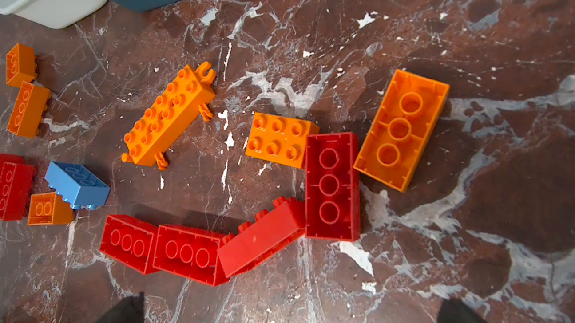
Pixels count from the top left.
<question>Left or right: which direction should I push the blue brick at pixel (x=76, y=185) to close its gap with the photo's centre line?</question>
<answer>right</answer>
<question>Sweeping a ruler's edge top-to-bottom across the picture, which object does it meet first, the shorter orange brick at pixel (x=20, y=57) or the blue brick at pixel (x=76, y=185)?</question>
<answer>the shorter orange brick</answer>
